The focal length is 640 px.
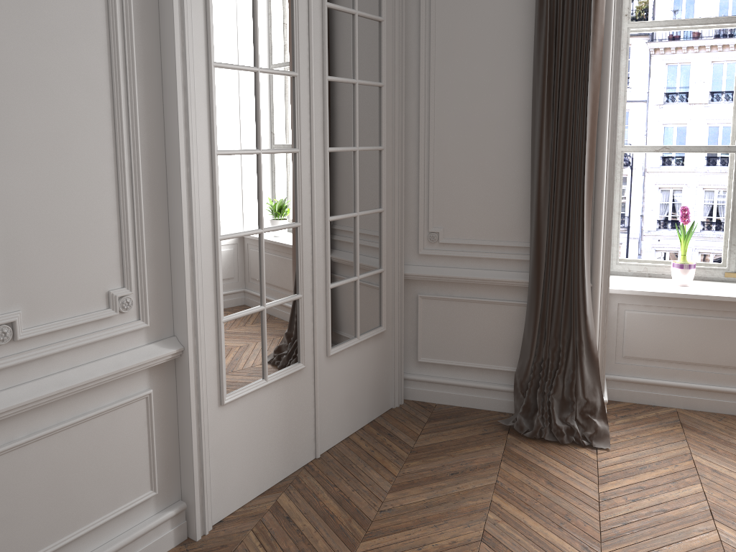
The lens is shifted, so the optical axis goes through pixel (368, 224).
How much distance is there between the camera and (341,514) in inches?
105

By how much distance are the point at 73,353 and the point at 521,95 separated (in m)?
2.49

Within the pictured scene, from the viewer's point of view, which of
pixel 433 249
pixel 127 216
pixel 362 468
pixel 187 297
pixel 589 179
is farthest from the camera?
pixel 433 249

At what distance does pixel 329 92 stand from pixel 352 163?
388 millimetres

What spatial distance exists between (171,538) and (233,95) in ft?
5.66

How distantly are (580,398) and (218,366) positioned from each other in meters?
1.94

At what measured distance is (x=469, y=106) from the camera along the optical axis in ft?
11.5

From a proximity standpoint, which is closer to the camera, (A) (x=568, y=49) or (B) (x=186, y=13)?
(B) (x=186, y=13)

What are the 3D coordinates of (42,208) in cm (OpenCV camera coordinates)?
(-100, -5, 196)

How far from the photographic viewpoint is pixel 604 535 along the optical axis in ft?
8.23

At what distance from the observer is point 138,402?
90.2 inches

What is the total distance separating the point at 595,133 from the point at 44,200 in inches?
98.5

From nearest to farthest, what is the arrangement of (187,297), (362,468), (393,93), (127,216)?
(127,216) → (187,297) → (362,468) → (393,93)

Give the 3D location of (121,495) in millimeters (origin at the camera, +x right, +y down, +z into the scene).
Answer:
(-876, 965, 2260)

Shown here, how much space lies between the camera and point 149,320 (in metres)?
2.32

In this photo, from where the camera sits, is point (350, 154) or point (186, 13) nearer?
point (186, 13)

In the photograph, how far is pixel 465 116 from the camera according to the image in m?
3.52

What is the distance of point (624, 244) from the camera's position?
6.66 metres

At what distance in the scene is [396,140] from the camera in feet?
11.5

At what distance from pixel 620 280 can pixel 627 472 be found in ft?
4.12

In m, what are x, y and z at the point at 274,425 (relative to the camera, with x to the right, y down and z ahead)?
(-0.42, 0.90, 2.85)

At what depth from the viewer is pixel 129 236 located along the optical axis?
220 centimetres

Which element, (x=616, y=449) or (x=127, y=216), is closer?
(x=127, y=216)
